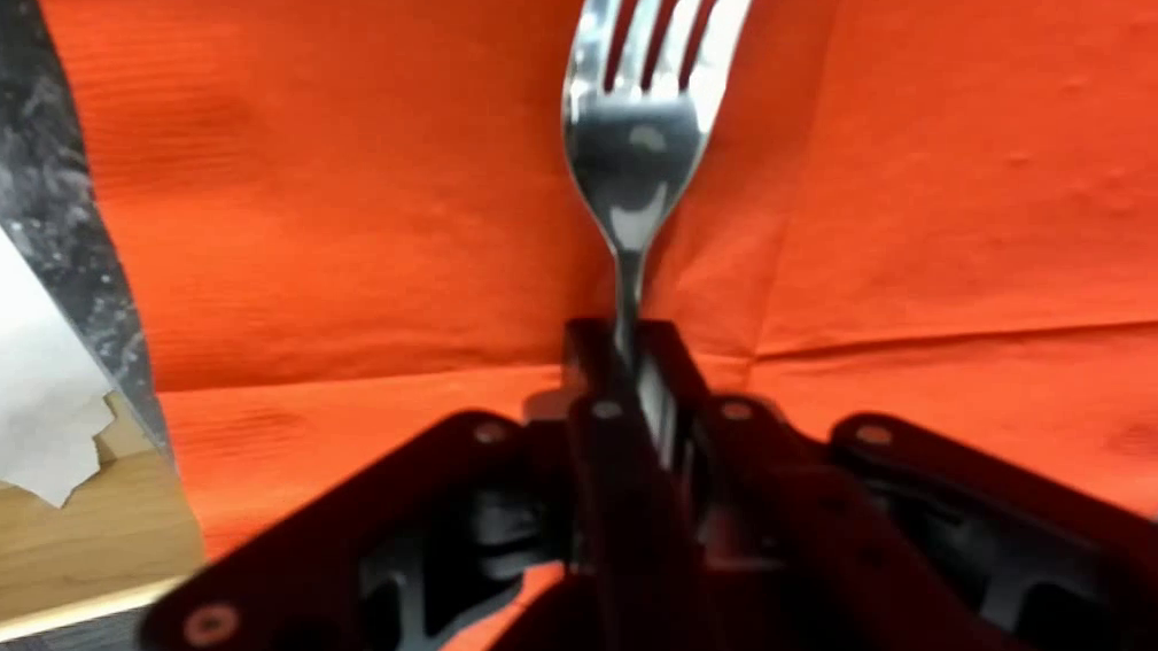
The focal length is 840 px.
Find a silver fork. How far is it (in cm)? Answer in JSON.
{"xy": [638, 128], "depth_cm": 14.4}
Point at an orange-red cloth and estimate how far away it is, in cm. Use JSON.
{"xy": [930, 269], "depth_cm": 16.8}
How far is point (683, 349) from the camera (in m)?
0.153
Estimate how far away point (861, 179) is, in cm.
15.6
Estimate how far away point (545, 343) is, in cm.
17.5
